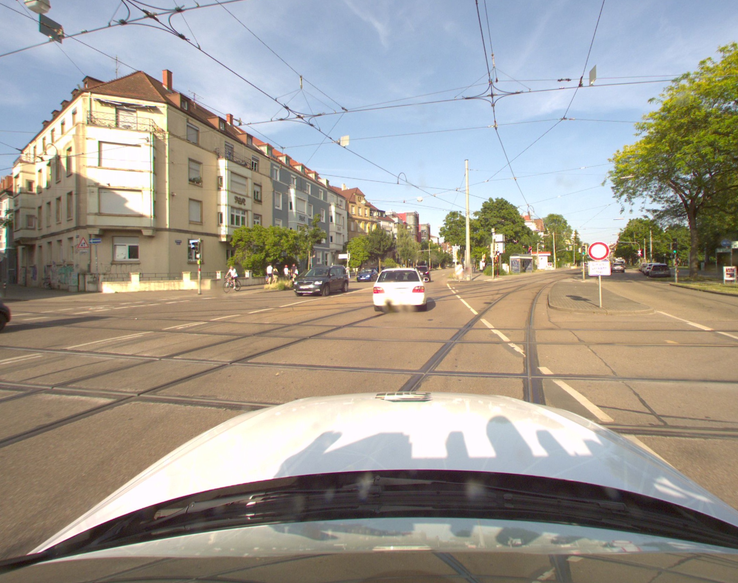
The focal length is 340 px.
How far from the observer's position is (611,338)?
6582 millimetres

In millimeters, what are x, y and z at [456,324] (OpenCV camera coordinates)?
(2378, 854, 9016)

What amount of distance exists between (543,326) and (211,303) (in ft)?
45.6

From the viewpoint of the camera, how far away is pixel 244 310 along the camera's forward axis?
517 inches

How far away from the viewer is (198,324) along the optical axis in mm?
10018

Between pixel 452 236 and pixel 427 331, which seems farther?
pixel 452 236

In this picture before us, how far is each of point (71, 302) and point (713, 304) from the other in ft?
95.2

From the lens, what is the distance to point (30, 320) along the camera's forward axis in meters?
9.96

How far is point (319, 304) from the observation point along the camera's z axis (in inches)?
574

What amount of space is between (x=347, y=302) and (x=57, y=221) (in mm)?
29124

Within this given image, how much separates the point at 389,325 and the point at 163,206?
25490 mm

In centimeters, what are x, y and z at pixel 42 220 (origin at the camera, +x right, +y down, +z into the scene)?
(-2904, -642, 3280)

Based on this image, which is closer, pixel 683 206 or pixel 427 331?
pixel 427 331

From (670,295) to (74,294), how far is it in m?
34.1

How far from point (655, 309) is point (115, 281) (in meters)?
32.5

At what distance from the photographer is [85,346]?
747 cm

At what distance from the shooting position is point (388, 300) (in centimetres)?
1027

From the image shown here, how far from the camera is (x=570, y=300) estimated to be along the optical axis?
41.8 ft

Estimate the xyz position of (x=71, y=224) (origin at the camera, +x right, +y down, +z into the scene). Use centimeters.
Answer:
(-2184, -499, 2697)

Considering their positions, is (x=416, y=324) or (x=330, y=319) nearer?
(x=416, y=324)

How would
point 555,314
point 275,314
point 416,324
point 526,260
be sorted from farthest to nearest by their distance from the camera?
1. point 526,260
2. point 275,314
3. point 555,314
4. point 416,324

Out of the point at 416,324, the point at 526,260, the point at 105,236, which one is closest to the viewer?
the point at 416,324

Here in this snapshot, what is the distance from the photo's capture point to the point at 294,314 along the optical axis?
11543 millimetres
